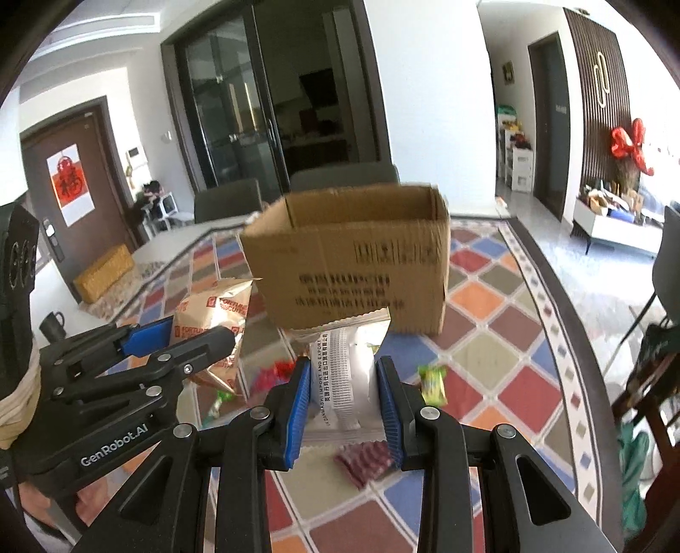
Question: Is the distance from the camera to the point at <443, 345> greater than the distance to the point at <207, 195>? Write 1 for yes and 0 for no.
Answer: 0

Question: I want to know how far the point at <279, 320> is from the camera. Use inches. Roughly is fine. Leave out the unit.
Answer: 14

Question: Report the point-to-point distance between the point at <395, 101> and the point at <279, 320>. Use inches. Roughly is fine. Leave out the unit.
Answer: 52

